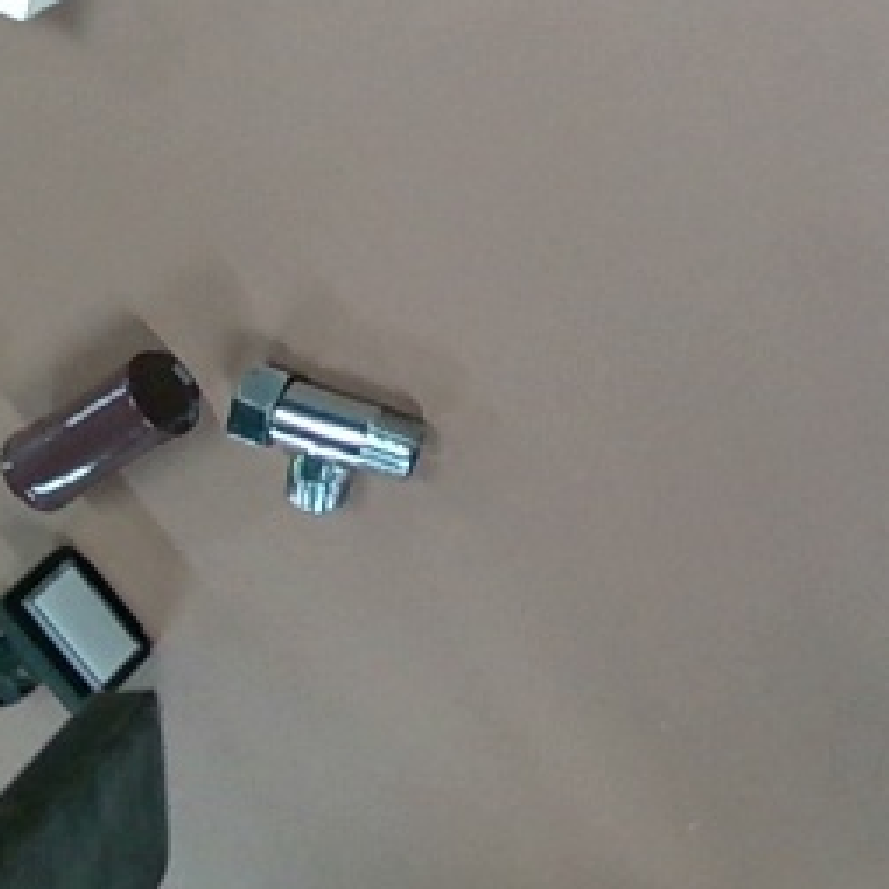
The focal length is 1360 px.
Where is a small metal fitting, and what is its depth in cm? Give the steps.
Location: (334, 435)
Edge pixels: (230, 417), (401, 478)
Size in pixels = √((401 - 230)² + (478 - 417)²) = 182 px
Physical size ≈ 5.6 cm
Distance = focal length · physical size / size in pixels = 1360 · 5.6 / 182 = 41.8 cm
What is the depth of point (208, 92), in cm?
40.4
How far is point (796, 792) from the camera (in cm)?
45.5
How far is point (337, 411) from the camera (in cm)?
41.9
